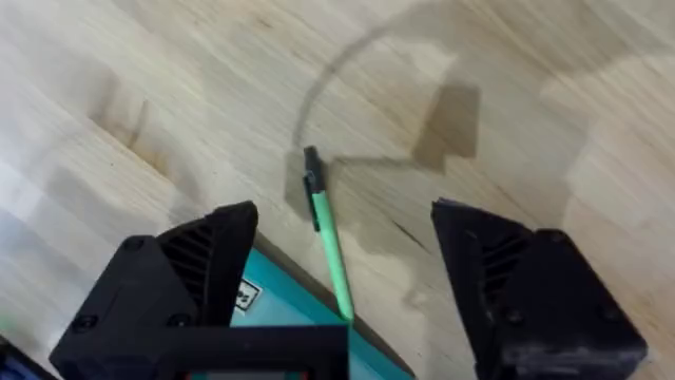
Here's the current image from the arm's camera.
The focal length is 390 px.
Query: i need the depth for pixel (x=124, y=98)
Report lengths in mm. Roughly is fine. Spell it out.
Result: Two hundred ninety-seven millimetres
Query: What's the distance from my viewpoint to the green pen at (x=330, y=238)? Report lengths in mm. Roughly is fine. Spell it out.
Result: Two hundred eighty-six millimetres
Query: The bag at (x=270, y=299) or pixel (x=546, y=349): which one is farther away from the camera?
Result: The bag at (x=270, y=299)
